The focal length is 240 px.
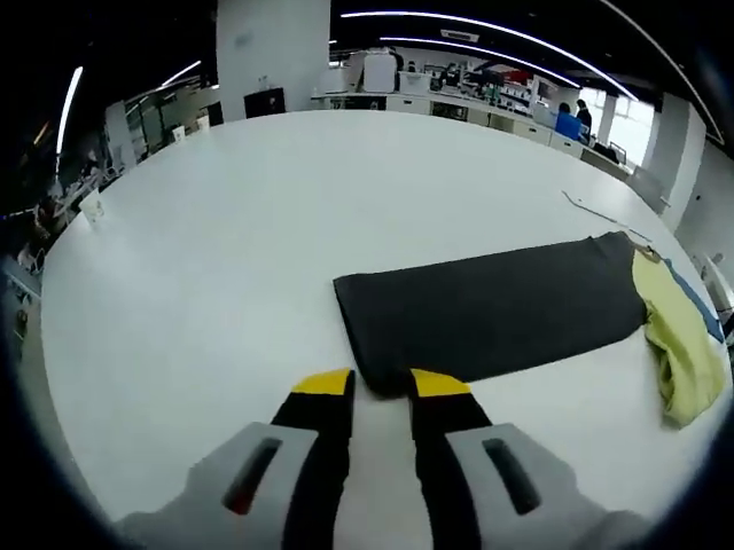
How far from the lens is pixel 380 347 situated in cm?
13.4

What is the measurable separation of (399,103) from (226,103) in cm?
183.8

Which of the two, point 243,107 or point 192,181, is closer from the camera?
point 192,181

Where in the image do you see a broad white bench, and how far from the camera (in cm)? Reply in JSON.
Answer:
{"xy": [229, 229], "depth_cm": 21.8}

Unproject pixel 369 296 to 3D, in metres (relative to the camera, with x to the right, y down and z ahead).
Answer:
(-0.006, 0.018, 0.162)

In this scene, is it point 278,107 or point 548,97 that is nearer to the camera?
point 278,107

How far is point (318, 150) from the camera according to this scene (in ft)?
1.31

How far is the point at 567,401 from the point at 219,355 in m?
0.23

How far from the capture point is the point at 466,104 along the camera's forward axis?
5.818 ft

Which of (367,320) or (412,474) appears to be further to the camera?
(367,320)

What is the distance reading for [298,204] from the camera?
0.824 ft

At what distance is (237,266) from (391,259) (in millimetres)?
130

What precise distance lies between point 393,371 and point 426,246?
11.4cm

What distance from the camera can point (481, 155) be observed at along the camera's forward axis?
0.42 metres

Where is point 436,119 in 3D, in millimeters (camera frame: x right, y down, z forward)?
(202, -525, 719)

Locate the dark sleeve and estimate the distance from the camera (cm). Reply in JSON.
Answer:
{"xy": [487, 314], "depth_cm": 15.2}

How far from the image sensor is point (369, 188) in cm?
27.9

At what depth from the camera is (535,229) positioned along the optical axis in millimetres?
236

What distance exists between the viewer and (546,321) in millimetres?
146
